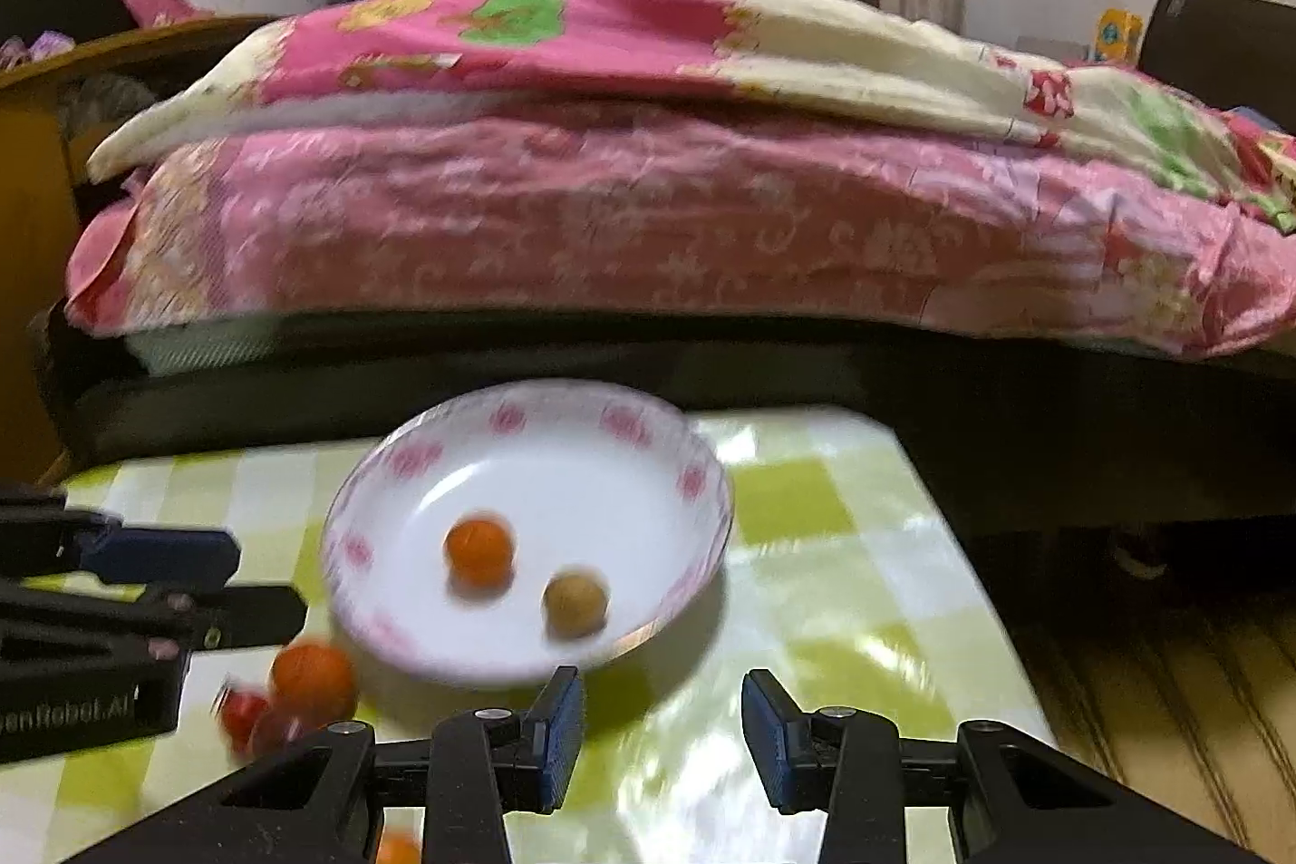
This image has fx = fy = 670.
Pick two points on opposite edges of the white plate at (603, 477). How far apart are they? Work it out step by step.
Actual size ≈ 17.9 cm
Edges: (326, 580), (729, 482)
Size in pixels = √((729 - 326)² + (580 - 482)²) = 415 px
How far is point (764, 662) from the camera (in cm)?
26.3
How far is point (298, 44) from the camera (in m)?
0.34
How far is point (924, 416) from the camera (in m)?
0.39
